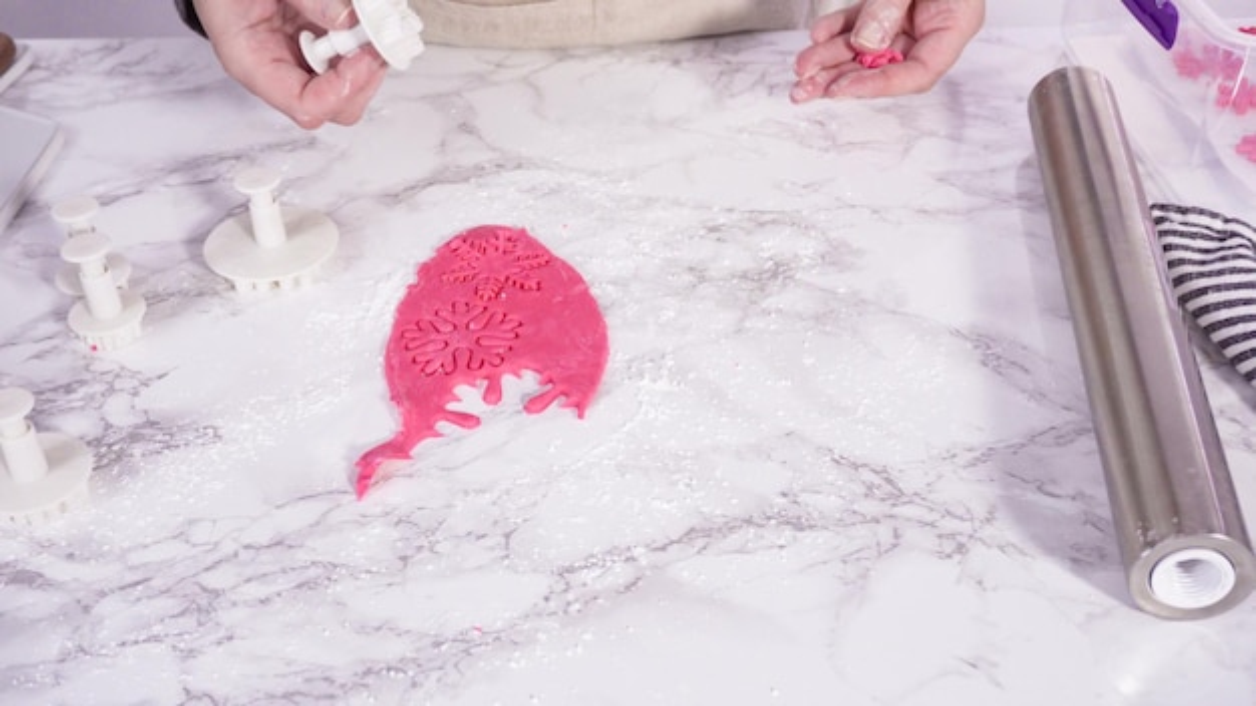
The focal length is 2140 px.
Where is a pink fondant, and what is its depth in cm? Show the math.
Location: (488, 335)
Edge pixels: (358, 460), (578, 273)
Size in the image = √((578 − 358)² + (460 − 273)²) = 289 px
Actual size ≈ 13.0 cm
Depth = focal length × actual size / size in the image = 2140 × 13.0 / 289 = 96.3 cm
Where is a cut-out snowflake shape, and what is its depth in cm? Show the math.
Location: (460, 339)
Edge pixels: (404, 347), (522, 323)
Size in the image = √((522 − 404)² + (347 − 323)²) = 120 px
Actual size ≈ 5.4 cm
Depth = focal length × actual size / size in the image = 2140 × 5.4 / 120 = 96.3 cm
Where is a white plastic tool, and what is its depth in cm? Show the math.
Location: (269, 239)
Edge pixels: (209, 233), (338, 243)
Size in the image = √((338 − 209)² + (243 − 233)²) = 129 px
Actual size ≈ 6.0 cm
Depth = focal length × actual size / size in the image = 2140 × 6.0 / 129 = 99.5 cm
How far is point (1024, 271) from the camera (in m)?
1.00
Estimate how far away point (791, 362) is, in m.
0.94
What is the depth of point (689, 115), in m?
1.11
